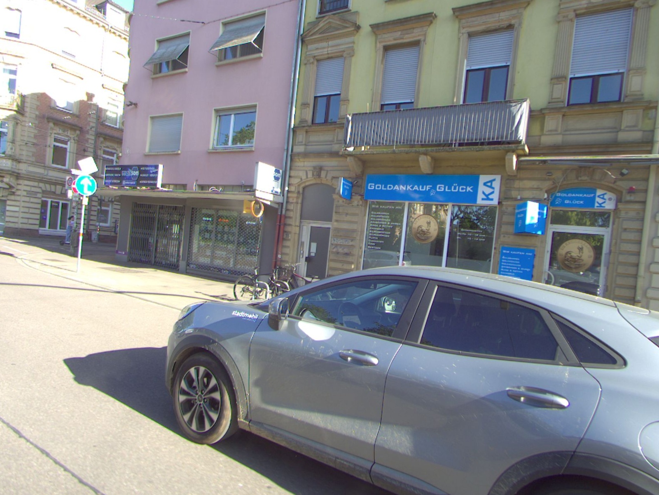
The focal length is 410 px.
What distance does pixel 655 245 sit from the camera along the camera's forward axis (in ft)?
27.4

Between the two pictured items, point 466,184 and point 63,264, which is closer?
point 466,184

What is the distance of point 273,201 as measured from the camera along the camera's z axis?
13.4m

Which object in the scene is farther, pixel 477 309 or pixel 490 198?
pixel 490 198

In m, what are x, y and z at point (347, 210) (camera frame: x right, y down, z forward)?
(0.54, -1.06, 12.18)

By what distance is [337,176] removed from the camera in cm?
1244

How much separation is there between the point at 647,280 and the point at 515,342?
7.38 meters

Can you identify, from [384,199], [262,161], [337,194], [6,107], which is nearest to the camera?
[384,199]

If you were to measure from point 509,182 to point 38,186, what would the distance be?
1194 inches

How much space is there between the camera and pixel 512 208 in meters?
9.81

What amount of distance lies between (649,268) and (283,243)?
9.57 metres

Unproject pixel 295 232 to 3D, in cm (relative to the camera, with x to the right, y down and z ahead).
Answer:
(-112, -46, 1333)

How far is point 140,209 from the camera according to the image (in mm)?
17778

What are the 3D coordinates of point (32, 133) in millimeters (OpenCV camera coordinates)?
(-19708, -7311, 27469)

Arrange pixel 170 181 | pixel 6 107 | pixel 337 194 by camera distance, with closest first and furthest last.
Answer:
pixel 337 194 < pixel 170 181 < pixel 6 107

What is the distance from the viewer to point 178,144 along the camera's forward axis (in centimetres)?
1666

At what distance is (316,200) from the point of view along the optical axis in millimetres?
13075

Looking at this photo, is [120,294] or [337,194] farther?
[337,194]

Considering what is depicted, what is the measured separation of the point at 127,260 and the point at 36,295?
33.2ft

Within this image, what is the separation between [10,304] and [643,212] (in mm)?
12363

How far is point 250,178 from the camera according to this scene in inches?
564

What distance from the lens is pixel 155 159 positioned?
679 inches

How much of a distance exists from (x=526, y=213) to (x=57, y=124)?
31.0 m
